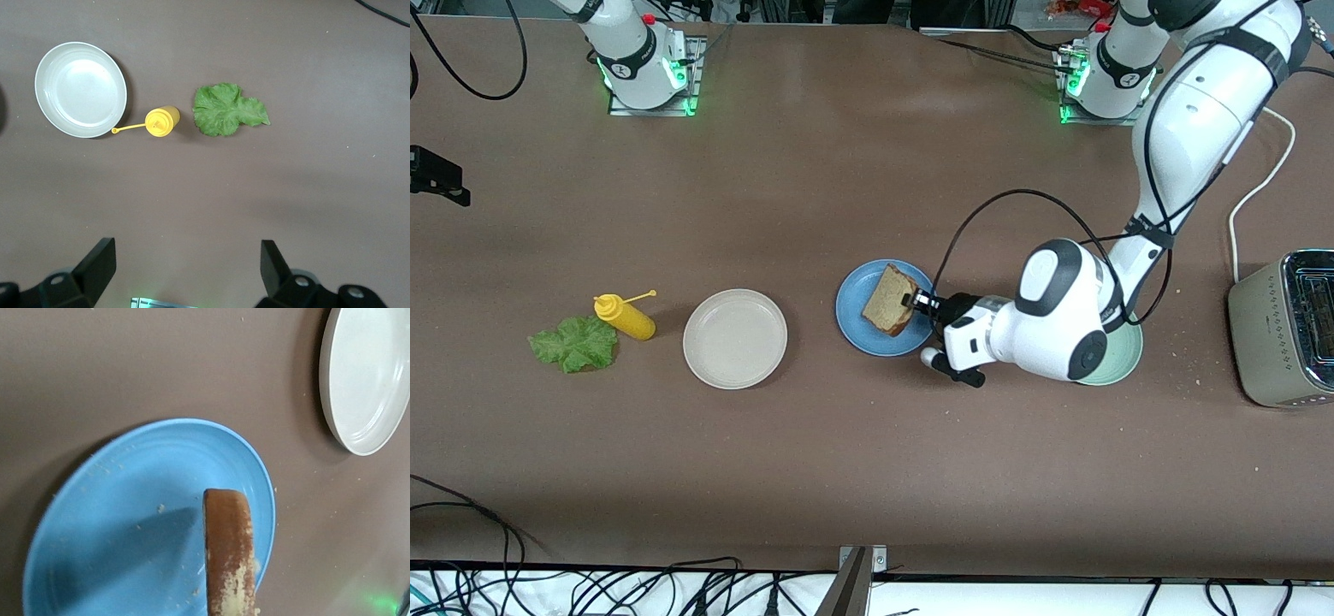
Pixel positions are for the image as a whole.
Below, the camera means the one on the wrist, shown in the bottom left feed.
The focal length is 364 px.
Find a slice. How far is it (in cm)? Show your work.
Position in the image: (230, 568)
Opposite edges: (206, 596), (253, 594)
Span in the image = √((253 − 206)² + (596 − 594)²) = 47 px
Real span ≈ 1.7 cm
Distance from the camera = focal length × real span / span in the image = 364 × 1.7 / 47 = 13.2 cm
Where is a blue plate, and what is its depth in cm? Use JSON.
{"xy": [110, 558], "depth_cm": 23.9}
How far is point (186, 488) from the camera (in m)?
0.272
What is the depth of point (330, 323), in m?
0.326
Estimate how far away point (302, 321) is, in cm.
32.2
